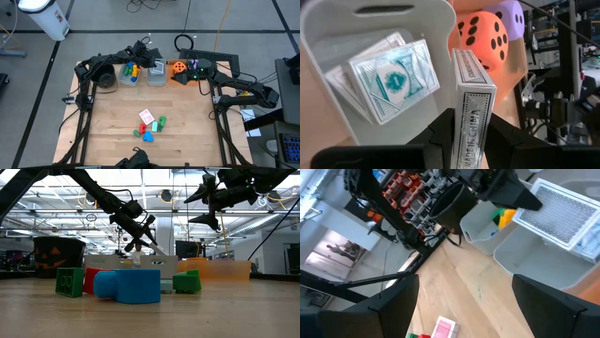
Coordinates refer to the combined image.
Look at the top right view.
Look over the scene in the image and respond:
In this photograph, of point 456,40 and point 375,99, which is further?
point 456,40

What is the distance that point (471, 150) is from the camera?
0.090 metres

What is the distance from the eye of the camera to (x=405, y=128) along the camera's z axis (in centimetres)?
20.8

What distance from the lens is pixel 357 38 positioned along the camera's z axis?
0.546 feet

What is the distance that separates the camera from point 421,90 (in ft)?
0.608

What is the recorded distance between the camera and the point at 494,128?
74 mm

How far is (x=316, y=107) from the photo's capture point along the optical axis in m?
0.143

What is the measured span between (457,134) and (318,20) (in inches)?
4.50

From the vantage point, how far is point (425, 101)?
9.14 inches

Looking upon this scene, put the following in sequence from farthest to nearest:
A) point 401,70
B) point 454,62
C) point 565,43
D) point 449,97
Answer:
point 565,43, point 449,97, point 401,70, point 454,62

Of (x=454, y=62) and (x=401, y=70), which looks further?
(x=401, y=70)

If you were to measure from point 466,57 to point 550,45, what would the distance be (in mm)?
3757

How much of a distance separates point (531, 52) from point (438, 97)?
3647mm

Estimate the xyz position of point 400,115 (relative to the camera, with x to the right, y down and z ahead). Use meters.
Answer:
(-0.068, 0.039, 0.202)

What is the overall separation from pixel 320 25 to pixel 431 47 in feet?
0.381

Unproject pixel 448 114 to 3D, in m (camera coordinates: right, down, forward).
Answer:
(-0.002, 0.017, 0.093)

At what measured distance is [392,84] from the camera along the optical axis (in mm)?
156
